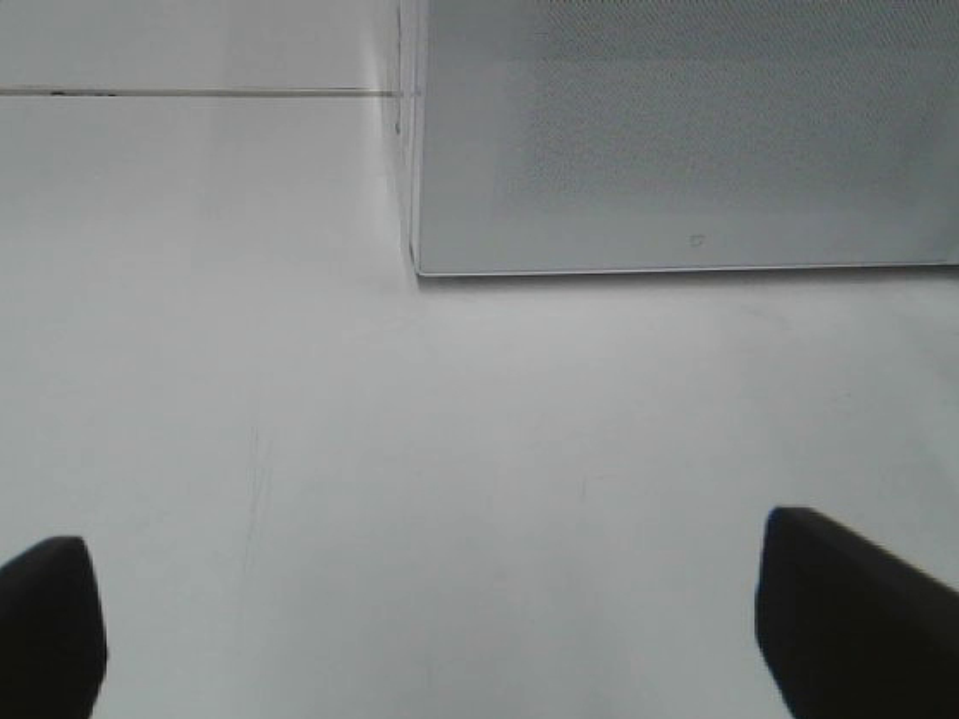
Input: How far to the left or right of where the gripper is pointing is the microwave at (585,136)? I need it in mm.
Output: Around 86 mm to the right.
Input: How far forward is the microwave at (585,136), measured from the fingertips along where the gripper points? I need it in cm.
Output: That'd be 37.3 cm.
